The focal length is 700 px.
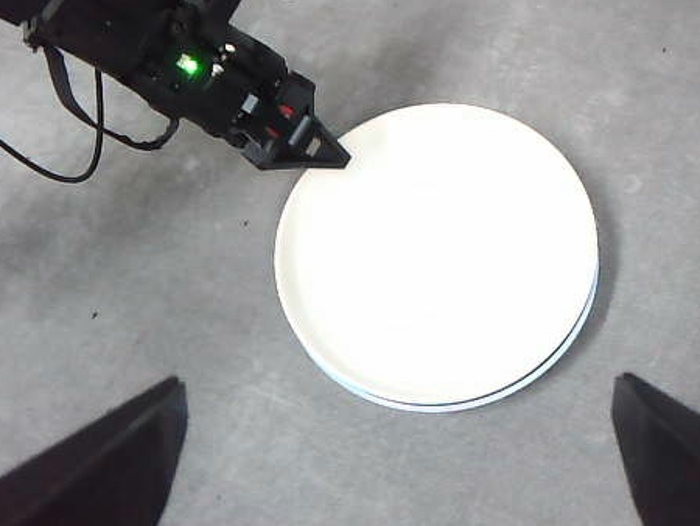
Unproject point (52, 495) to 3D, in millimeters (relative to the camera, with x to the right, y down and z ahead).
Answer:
(-35, 27, 87)

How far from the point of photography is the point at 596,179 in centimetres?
47.0

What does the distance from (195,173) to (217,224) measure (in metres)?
0.056

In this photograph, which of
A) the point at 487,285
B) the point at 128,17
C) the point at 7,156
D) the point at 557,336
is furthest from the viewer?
the point at 7,156

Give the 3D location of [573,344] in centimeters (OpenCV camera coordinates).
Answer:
(13.5, 4.9, 41.8)

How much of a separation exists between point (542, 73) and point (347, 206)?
0.615 ft

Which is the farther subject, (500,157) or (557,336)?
(500,157)

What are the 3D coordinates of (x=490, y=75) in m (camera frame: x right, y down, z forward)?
(0.110, -0.147, 0.537)

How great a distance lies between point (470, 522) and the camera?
386 mm

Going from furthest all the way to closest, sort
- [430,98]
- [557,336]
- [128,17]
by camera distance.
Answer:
[430,98], [557,336], [128,17]

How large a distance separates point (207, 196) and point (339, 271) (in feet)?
0.445

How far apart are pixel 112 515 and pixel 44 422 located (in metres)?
0.418

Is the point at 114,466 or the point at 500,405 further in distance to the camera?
the point at 500,405

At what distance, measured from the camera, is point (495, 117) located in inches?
18.87

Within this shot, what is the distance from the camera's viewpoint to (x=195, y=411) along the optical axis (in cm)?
45.6

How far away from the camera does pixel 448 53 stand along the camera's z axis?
55.8 centimetres

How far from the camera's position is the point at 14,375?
50.1cm

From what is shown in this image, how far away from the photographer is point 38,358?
1.653 ft

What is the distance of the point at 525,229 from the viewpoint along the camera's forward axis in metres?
0.453

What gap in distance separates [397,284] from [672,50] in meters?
0.279

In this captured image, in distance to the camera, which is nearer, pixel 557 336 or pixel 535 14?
pixel 557 336

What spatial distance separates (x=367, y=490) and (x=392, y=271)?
0.443 ft

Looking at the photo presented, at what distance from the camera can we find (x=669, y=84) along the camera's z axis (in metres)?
0.493
